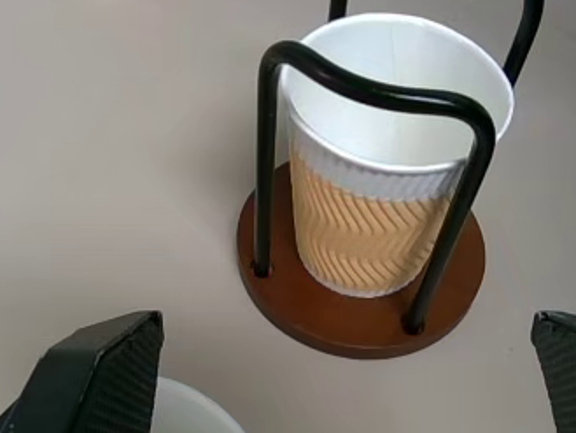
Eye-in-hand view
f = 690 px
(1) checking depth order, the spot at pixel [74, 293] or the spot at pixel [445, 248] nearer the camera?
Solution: spot at pixel [445, 248]
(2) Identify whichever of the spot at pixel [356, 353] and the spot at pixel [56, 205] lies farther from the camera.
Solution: spot at pixel [56, 205]
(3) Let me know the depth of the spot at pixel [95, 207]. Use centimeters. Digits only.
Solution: 31.2
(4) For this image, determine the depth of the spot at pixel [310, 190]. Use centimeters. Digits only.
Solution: 24.1
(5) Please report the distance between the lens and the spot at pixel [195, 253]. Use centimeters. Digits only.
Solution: 29.9
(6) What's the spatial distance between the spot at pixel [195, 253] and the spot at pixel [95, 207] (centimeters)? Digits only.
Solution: 5.2
